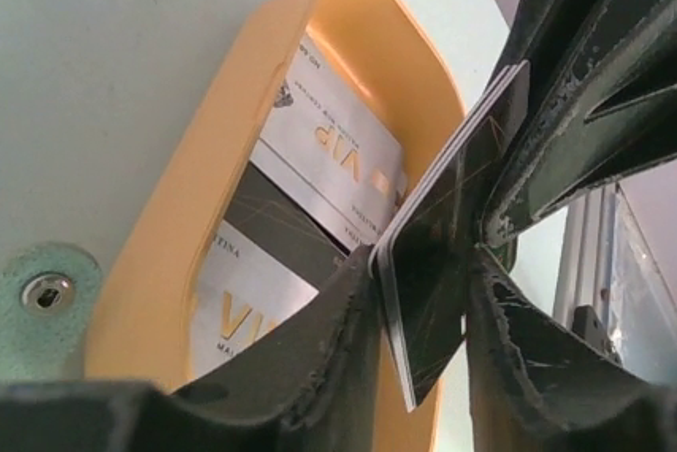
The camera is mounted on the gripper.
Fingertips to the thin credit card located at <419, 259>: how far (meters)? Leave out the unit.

0.009

